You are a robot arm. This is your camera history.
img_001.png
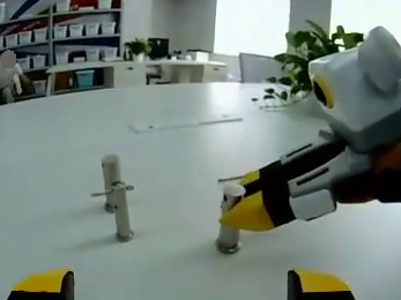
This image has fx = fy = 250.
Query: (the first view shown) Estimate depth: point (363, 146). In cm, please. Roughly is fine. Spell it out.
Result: fourteen centimetres
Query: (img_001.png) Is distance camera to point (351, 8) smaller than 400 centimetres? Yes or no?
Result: yes
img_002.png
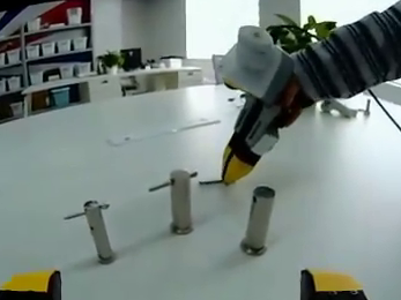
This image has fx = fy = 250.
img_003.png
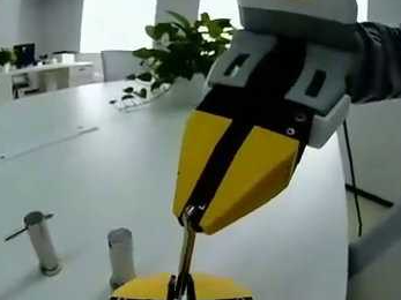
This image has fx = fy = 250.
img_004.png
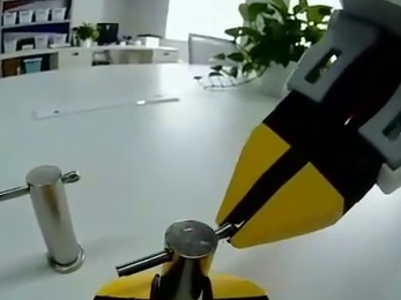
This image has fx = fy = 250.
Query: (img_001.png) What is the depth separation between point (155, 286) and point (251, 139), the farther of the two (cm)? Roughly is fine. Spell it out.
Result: thirty-five centimetres
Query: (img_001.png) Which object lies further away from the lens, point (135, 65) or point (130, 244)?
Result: point (135, 65)
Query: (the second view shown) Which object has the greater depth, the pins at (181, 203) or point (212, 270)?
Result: the pins at (181, 203)
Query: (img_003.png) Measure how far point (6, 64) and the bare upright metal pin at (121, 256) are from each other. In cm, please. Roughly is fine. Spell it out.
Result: three hundred forty-two centimetres
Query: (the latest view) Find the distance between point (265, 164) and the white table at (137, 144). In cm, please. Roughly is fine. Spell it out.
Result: twenty-two centimetres
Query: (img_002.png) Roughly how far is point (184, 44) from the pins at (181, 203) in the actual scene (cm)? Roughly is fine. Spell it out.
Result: four hundred seventy-nine centimetres
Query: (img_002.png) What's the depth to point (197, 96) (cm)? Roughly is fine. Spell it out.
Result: one hundred four centimetres
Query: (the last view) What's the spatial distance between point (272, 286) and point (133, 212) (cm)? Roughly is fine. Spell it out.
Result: twelve centimetres
